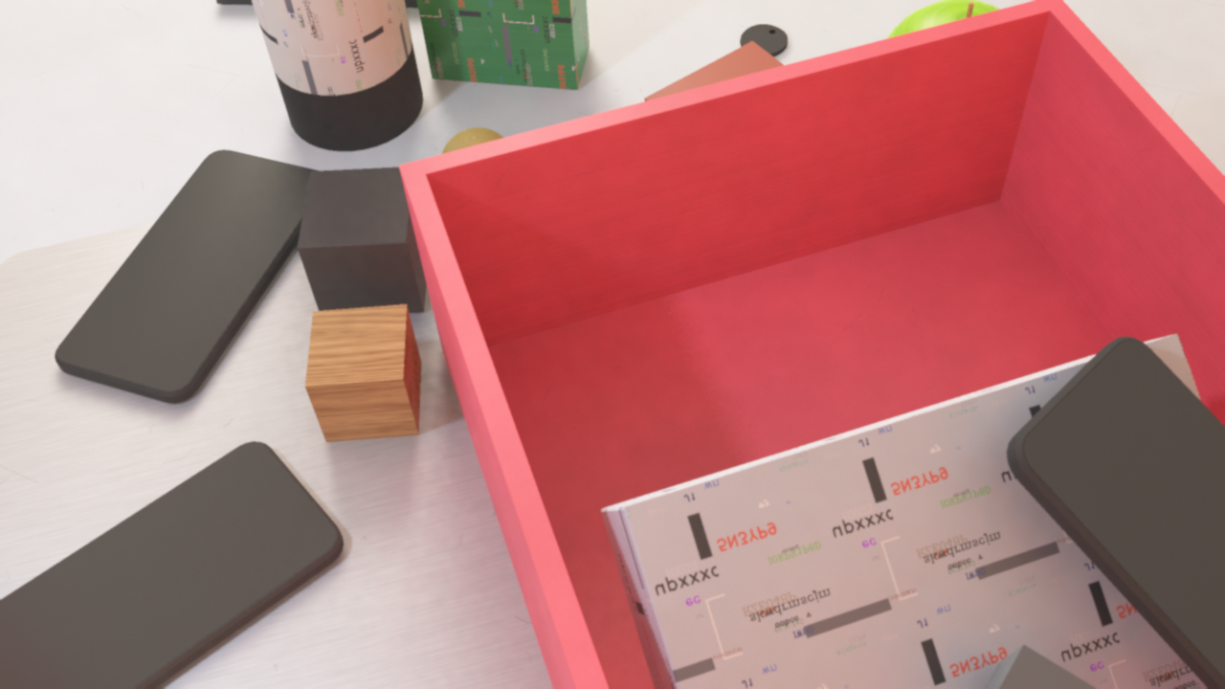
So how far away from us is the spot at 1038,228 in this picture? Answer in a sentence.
In camera coordinates, the spot at 1038,228 has a depth of 0.635 m.

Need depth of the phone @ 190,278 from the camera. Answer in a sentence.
The depth of the phone @ 190,278 is 0.648 m.

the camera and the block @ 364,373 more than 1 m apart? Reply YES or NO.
NO

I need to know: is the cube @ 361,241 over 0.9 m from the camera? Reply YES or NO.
NO

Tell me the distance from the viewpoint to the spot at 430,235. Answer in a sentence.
The depth of the spot at 430,235 is 0.505 m.

